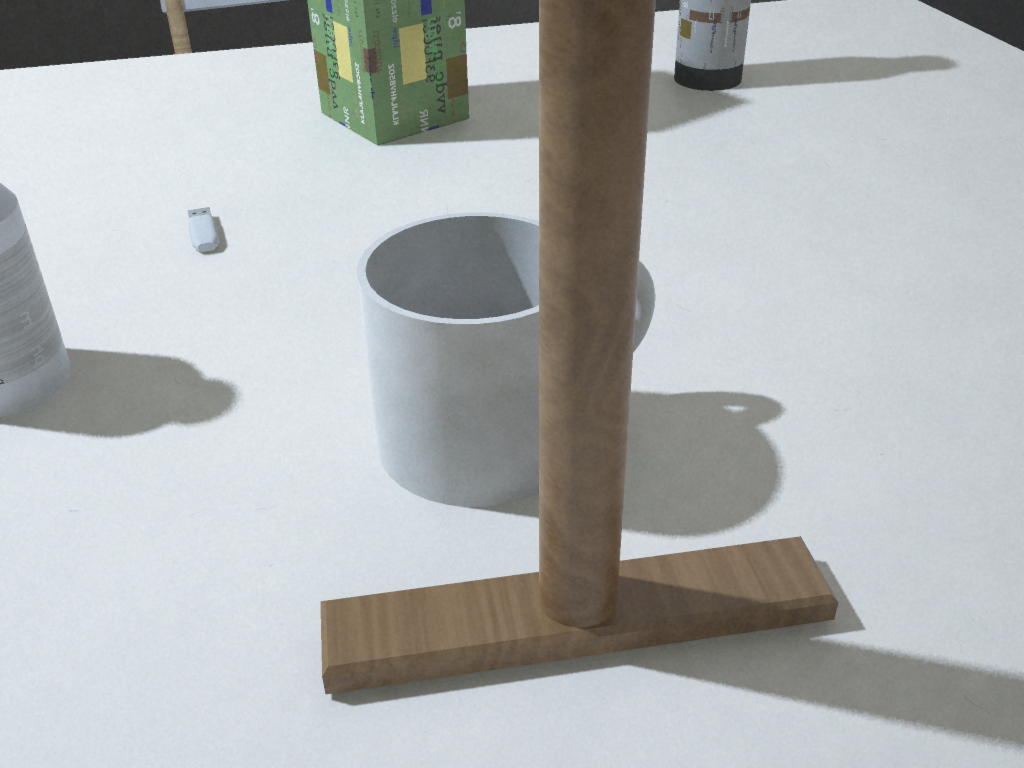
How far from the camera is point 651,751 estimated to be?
29.0 cm

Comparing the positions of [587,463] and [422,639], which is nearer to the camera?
[587,463]

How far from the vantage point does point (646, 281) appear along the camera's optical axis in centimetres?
39.4

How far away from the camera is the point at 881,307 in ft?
1.582

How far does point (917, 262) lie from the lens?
51.7cm

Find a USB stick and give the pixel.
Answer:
(202,229)

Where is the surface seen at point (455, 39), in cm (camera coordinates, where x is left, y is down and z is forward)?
(3.6, -21.7, 64.8)

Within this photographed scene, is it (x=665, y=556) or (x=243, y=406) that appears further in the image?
(x=243, y=406)

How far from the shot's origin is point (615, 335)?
25.3 cm

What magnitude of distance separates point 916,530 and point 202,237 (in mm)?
372

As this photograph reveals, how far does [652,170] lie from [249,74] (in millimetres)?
334

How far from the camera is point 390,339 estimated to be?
0.344 m

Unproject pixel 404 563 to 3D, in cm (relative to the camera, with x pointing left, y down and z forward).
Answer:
(3.7, 6.1, 35.2)

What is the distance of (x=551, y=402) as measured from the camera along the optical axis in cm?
26.7

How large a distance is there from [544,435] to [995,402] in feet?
0.780

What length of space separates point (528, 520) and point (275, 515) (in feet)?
0.301

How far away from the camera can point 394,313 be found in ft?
1.101

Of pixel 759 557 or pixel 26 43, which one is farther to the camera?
pixel 26 43
